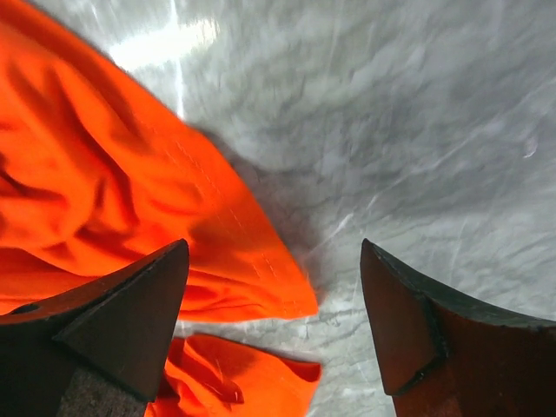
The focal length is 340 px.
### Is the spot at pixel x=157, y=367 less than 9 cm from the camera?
No.

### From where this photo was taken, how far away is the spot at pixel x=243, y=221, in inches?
6.5 in.

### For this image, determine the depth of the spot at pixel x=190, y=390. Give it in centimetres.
21.3 cm.

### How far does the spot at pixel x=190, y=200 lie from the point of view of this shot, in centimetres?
15.5 cm.

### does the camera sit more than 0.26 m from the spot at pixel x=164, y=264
No.

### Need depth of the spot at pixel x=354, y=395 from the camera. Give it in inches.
9.1 in.

